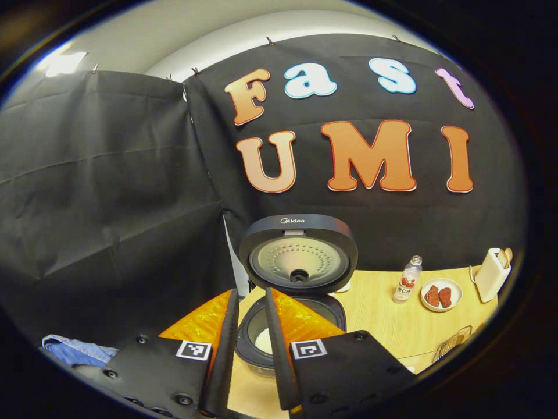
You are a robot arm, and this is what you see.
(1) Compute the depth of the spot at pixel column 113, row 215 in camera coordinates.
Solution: around 50.1 cm
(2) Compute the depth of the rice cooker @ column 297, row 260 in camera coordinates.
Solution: around 38.5 cm
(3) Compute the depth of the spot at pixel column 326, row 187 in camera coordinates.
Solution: around 78.2 cm
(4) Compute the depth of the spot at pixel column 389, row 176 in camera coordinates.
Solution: around 62.6 cm
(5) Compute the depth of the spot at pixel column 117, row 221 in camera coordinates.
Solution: around 51.5 cm
